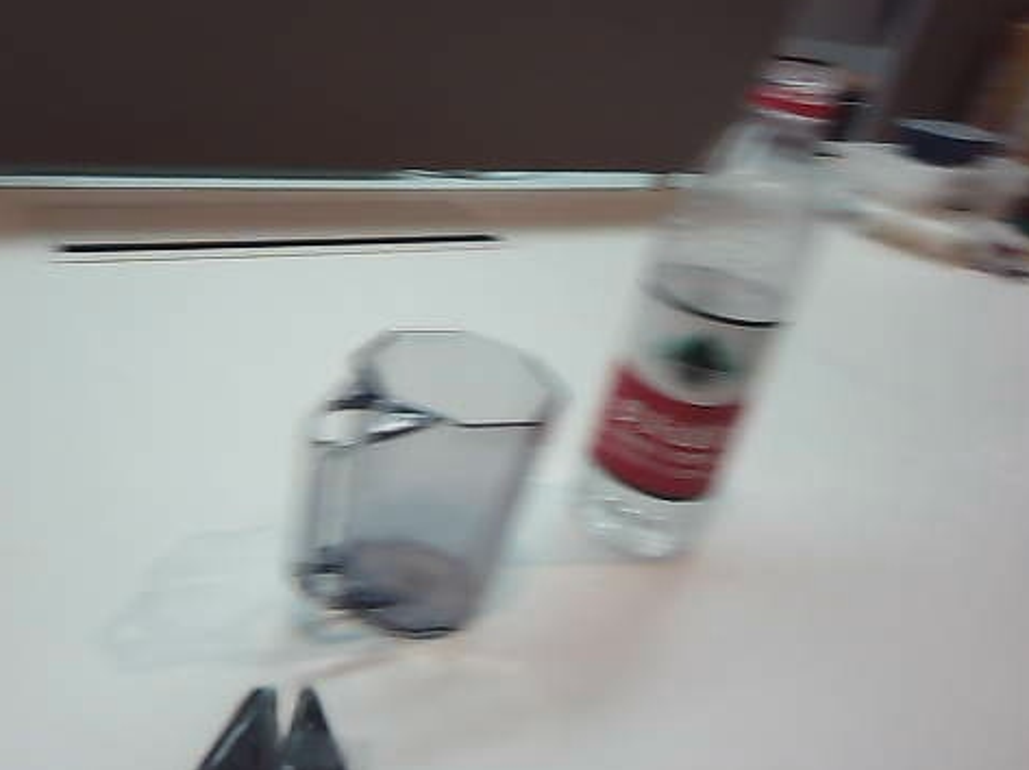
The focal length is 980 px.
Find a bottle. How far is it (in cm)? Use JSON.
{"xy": [725, 264], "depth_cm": 41.6}
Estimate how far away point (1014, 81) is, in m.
1.211
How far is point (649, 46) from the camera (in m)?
1.009
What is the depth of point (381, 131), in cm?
92.8
